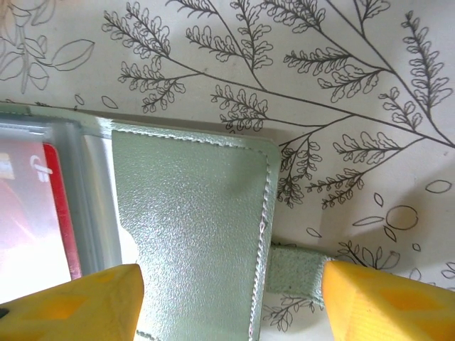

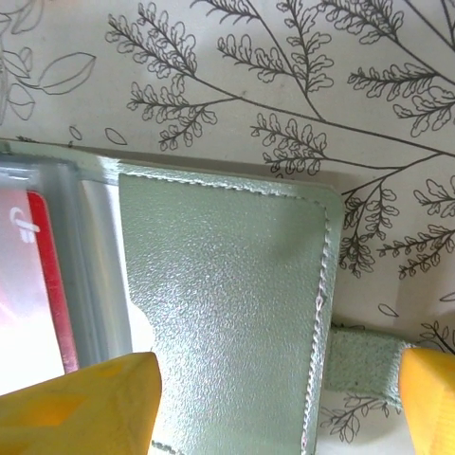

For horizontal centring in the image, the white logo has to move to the right.
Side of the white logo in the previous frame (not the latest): left.
